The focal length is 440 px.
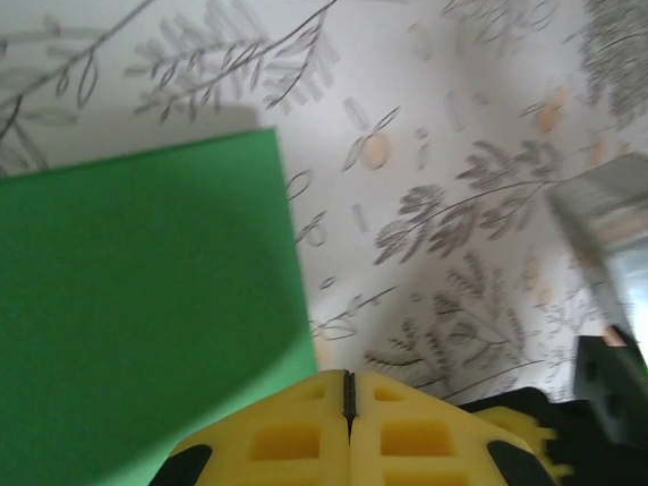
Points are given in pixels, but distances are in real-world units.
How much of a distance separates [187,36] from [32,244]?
47 millimetres

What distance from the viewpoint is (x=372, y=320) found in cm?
12.8

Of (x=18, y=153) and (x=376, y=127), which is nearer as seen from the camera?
(x=18, y=153)

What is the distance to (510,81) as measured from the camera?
148 millimetres

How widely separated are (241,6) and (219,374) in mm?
79

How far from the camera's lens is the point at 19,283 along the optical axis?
0.075m

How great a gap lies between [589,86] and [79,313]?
203mm

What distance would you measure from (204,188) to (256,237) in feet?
0.053

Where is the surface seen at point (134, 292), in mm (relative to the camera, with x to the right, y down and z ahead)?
(-36, 9, 86)

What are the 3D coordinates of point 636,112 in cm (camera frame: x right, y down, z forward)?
(15.8, -6.6, 21.4)

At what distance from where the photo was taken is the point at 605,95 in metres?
0.191

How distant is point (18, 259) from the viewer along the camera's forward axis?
74 millimetres

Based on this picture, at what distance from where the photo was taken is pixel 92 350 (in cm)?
8.3

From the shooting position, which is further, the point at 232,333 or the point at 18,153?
the point at 232,333

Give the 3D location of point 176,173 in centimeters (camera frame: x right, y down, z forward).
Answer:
(-2.9, -1.4, 8.7)

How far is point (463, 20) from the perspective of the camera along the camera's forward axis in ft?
0.425

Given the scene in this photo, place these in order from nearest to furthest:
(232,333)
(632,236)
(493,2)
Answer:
(632,236) < (232,333) < (493,2)

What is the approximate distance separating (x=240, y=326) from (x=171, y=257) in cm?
2.3

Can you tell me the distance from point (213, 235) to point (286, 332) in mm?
31

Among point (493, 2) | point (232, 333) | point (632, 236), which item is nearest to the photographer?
point (632, 236)

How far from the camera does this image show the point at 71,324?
0.080 m

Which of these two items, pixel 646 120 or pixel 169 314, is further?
pixel 646 120

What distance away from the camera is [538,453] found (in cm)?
10.8
